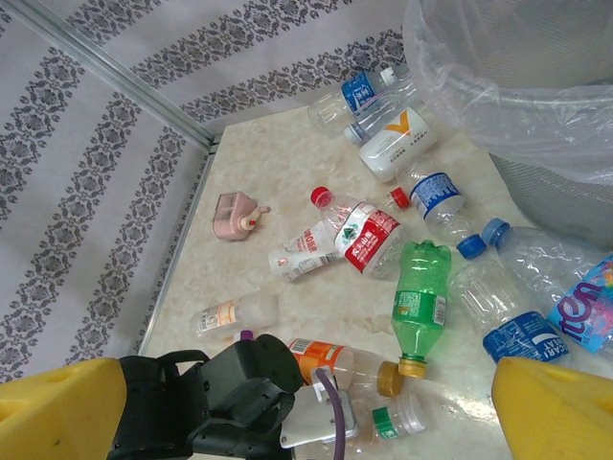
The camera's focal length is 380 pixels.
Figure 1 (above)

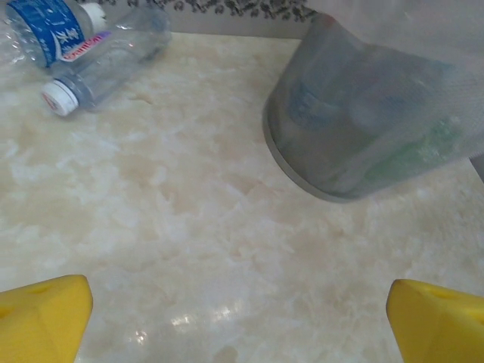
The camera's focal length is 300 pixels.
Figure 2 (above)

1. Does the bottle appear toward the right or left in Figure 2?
left
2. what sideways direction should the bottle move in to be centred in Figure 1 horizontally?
left
